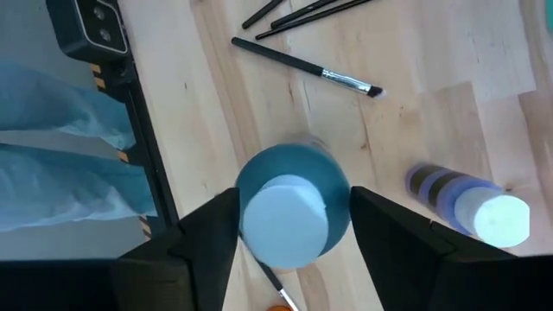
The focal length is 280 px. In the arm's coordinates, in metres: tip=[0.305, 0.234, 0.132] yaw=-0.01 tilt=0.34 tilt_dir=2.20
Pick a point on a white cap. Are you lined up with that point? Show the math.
White cap: at (284, 219)
Going straight down, the gripper lands at: (302, 200)
Gap right in the image: about -0.003 m
Gap up in the image: about 0.000 m
Image right, in the arm's axes = (cos(yaw), sin(yaw)) = (cos(-0.01), sin(-0.01)) = (1.000, -0.010)
Image up, in the arm's axes = (-sin(yaw), cos(yaw)) = (0.010, 1.000)
Move = gap right * image right + gap up * image up = -0.003 * (1.000, -0.010) + 0.000 * (0.010, 1.000) = (-0.003, 0.000) m
Target = tip + move = (0.305, 0.234) + (-0.003, 0.000) = (0.302, 0.234) m
Length of the move = sqrt((-0.003)^2 + 0.000^2) = 0.003 m
Lined up (within 0.02 m)? 0.003 < 0.02, so yes
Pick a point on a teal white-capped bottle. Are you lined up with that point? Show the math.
Teal white-capped bottle: at (293, 203)
Going straight down, the gripper lands at: (302, 200)
Gap right in the image: about -0.001 m
Gap up in the image: about 0.005 m
Image right, in the arm's axes = (cos(yaw), sin(yaw)) = (cos(-0.01), sin(-0.01)) = (1.000, -0.010)
Image up, in the arm's axes = (-sin(yaw), cos(yaw)) = (0.010, 1.000)
Move = gap right * image right + gap up * image up = -0.001 * (1.000, -0.010) + 0.005 * (0.010, 1.000) = (-0.001, 0.005) m
Target = tip + move = (0.305, 0.234) + (-0.001, 0.005) = (0.304, 0.239) m
Length of the move = sqrt((-0.001)^2 + 0.005^2) = 0.005 m
Lined up (within 0.02 m)? 0.005 < 0.02, so yes
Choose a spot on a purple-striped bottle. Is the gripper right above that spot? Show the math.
Purple-striped bottle: at (471, 203)
Going straight down, the gripper lands at: (302, 200)
Gap right in the image: about 0.083 m
Gap up in the image: about -0.010 m
Image right, in the arm's axes = (cos(yaw), sin(yaw)) = (cos(-0.01), sin(-0.01)) = (1.000, -0.010)
Image up, in the arm's axes = (-sin(yaw), cos(yaw)) = (0.010, 1.000)
Move = gap right * image right + gap up * image up = 0.083 * (1.000, -0.010) + (-0.010) * (0.010, 1.000) = (0.083, -0.011) m
Target = tip + move = (0.305, 0.234) + (0.083, -0.011) = (0.388, 0.223) m
Length of the move = sqrt(0.083^2 + (-0.011)^2) = 0.084 m
Lined up (within 0.02 m)? 0.084 >= 0.02, so no
